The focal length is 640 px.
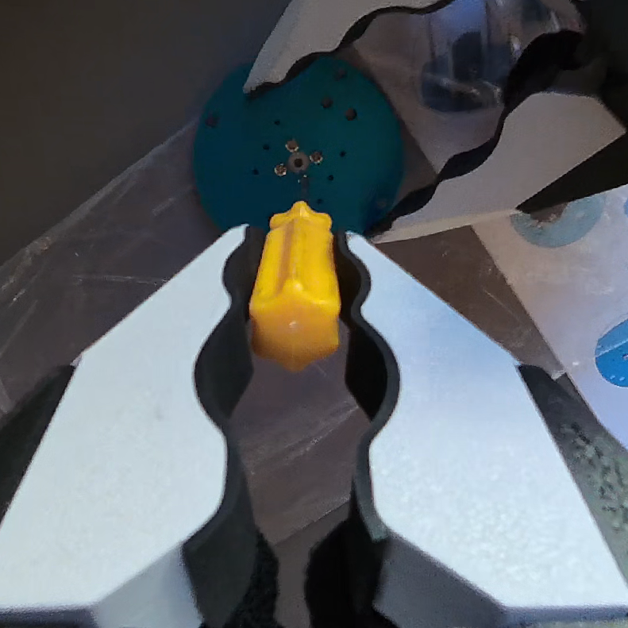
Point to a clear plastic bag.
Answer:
(105,287)

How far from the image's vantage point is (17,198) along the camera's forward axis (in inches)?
9.62

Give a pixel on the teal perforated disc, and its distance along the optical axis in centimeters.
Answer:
(297, 145), 23.9 centimeters

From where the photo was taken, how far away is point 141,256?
25.5 centimetres

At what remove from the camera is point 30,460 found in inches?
3.12

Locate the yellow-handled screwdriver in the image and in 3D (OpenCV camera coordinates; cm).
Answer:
(293, 308), at (-0.4, -0.1, 10.9)

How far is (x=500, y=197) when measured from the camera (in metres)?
0.199
